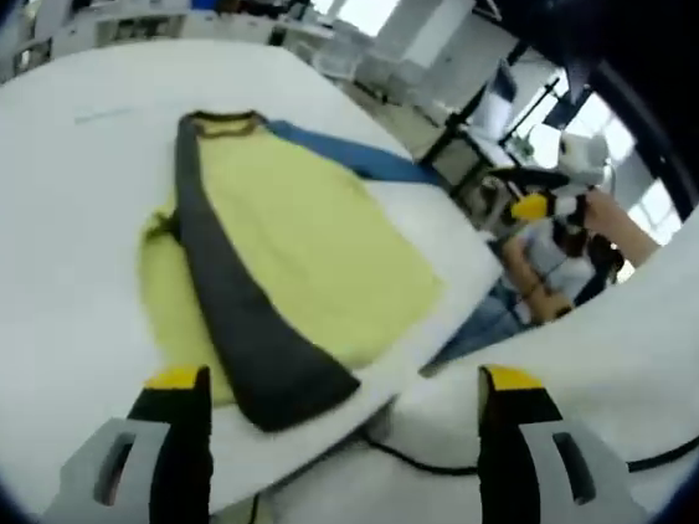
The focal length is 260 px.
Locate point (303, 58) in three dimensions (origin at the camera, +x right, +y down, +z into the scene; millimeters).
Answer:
(-364, -1656, 1663)

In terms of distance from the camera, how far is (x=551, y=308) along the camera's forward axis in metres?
0.82

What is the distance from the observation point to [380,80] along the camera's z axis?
111.32 inches

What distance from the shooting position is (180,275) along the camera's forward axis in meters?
0.21

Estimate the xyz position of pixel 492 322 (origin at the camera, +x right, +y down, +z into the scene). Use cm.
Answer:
(46.0, 19.4, 74.6)

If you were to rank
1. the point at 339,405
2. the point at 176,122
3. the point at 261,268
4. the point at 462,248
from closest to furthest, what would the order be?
the point at 339,405
the point at 261,268
the point at 176,122
the point at 462,248

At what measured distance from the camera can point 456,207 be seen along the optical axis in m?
0.59

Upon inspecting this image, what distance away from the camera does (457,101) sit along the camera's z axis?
12.043ft

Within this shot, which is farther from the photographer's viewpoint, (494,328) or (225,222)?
(494,328)

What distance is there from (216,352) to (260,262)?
4.23 inches

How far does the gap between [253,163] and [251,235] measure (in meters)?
0.13

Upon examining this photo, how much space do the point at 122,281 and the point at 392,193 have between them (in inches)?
17.43

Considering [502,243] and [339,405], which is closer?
[339,405]

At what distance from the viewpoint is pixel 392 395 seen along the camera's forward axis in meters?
0.25

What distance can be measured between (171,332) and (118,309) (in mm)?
58

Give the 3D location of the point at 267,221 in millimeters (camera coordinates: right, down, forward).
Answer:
(-96, -47, 296)

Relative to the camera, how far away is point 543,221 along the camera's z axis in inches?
34.57

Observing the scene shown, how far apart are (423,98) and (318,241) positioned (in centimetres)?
500.2

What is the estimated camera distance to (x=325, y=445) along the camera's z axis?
0.19 m

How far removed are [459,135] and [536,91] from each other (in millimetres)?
4256

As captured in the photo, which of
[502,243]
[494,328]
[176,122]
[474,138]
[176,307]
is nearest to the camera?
[176,307]

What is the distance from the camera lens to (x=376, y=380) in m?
0.25

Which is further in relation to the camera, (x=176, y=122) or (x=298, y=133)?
(x=298, y=133)
